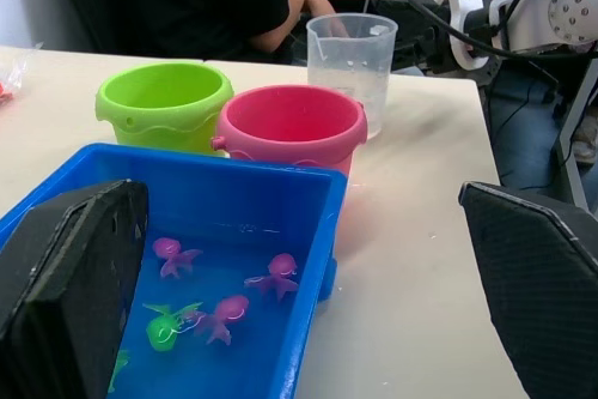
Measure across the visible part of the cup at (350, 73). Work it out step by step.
Actual span ≈ 8.2 cm
Edges: (306, 66), (387, 79)
Apparent span = √((387 - 306)² + (79 - 66)²) = 82 px
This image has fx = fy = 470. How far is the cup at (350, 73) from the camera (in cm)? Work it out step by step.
Distance = focal length · actual span / apparent span = 470 · 8.2 / 82 = 47.0 cm
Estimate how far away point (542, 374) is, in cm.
7.3
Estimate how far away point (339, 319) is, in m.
0.310
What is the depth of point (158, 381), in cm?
26.0
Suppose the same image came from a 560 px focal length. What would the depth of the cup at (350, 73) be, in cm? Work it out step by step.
Distance = focal length · actual span / apparent span = 560 · 8.2 / 82 = 56.0 cm
